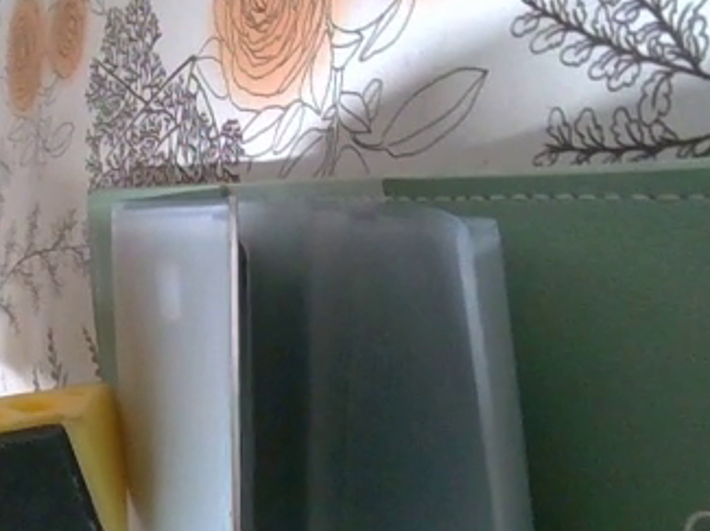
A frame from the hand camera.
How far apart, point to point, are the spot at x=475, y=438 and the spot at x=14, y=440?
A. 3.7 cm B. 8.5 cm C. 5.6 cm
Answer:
B. 8.5 cm
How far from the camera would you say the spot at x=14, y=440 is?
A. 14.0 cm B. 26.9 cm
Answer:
A. 14.0 cm
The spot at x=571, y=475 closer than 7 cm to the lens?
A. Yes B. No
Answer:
B. No
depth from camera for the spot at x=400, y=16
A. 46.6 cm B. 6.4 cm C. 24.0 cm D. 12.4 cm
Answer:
D. 12.4 cm
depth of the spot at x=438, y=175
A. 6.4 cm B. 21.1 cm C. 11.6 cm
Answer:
C. 11.6 cm
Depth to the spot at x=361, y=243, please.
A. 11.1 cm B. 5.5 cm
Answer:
A. 11.1 cm
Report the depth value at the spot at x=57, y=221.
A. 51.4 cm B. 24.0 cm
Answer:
B. 24.0 cm
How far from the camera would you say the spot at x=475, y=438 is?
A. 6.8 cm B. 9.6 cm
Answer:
B. 9.6 cm
